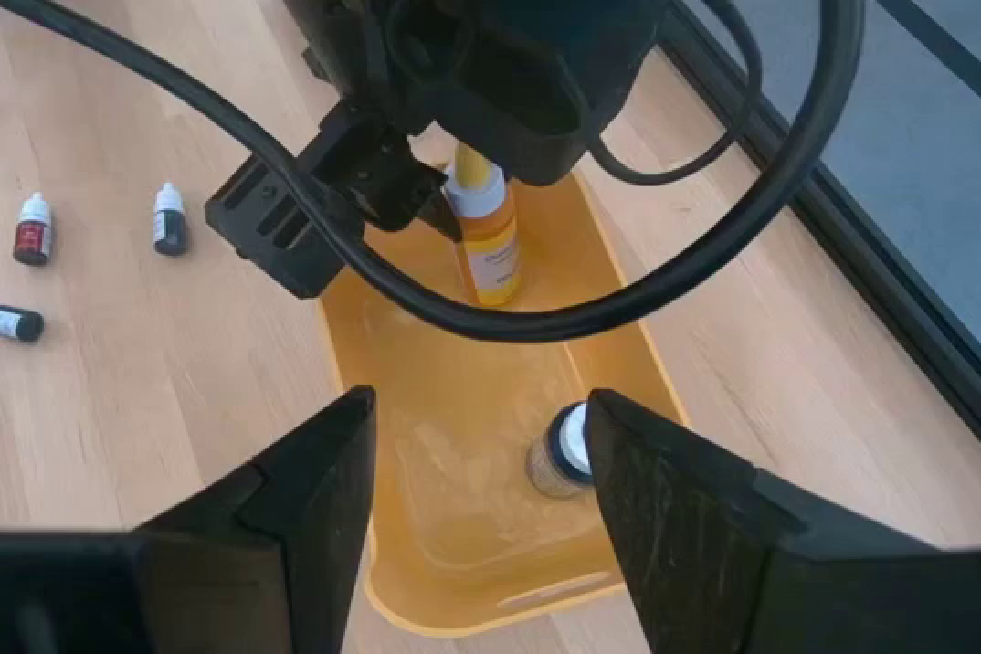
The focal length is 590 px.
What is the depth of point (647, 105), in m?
0.392
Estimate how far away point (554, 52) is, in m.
0.148
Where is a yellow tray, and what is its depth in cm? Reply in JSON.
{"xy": [490, 554], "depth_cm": 29.7}
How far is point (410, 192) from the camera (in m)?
0.212
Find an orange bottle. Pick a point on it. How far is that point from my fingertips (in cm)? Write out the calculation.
Where the fingertips would meet: at (479, 423), depth ≈ 10.9 cm
Orange bottle: at (479, 194), depth ≈ 26.1 cm
Forward = object depth - fingertip depth = 26.1 - 10.9 = 15.2 cm
Right of the fingertips ≈ 1.5 cm
Down from the fingertips ≈ -7.5 cm
Straight-line distance = sqrt(forward^2 + right^2 + down^2) = sqrt(15.2^2 + 1.5^2 + (-7.5)^2) = 17.0 cm
